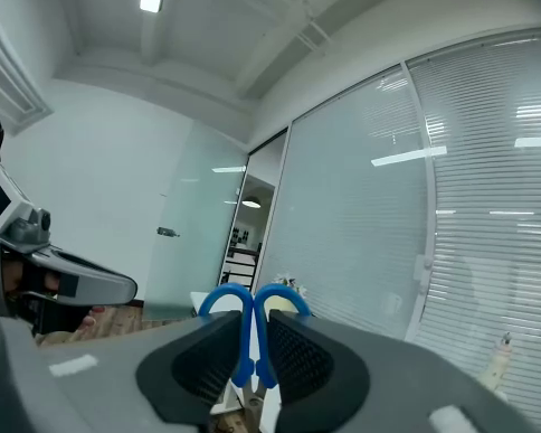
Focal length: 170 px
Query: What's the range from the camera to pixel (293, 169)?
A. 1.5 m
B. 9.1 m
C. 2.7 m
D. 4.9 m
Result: A. 1.5 m
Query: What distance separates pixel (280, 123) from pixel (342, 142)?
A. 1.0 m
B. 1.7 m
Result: A. 1.0 m
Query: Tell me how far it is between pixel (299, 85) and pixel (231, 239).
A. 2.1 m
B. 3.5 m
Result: A. 2.1 m
